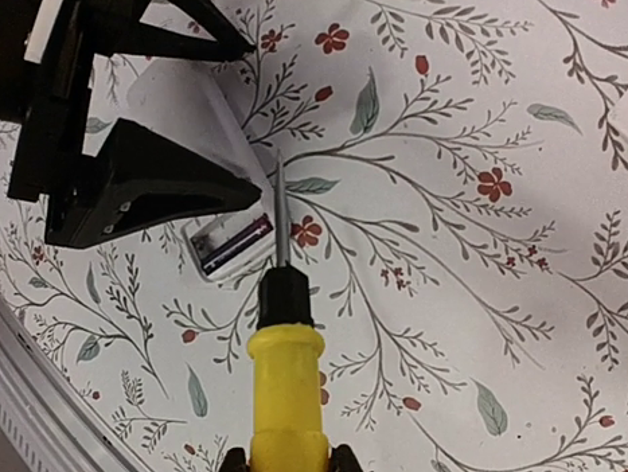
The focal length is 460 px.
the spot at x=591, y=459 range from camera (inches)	6.1
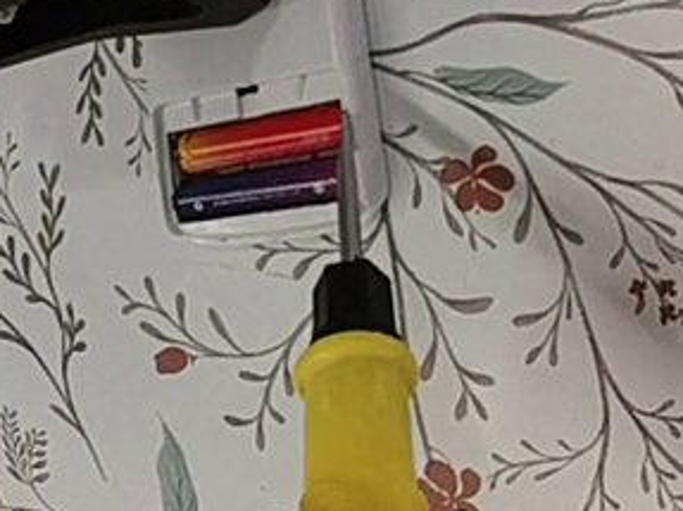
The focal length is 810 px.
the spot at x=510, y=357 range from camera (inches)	6.9
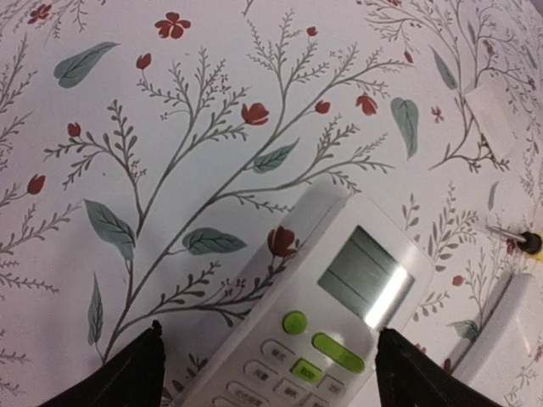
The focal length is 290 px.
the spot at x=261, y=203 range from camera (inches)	4.4
